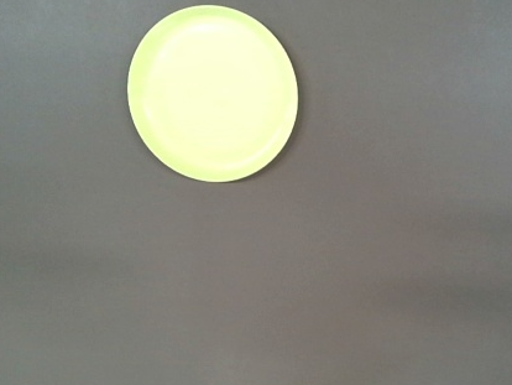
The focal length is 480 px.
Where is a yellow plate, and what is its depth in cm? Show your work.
Position in the image: (212, 79)
Opposite edges: (149, 30), (275, 155)
Size in pixels = √((275 − 149)² + (155 − 30)²) = 177 px
Physical size ≈ 18.7 cm
Depth = focal length × physical size / size in pixels = 480 × 18.7 / 177 = 50.7 cm
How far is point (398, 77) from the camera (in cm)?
53.4
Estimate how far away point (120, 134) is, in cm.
55.2
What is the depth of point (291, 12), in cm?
51.3
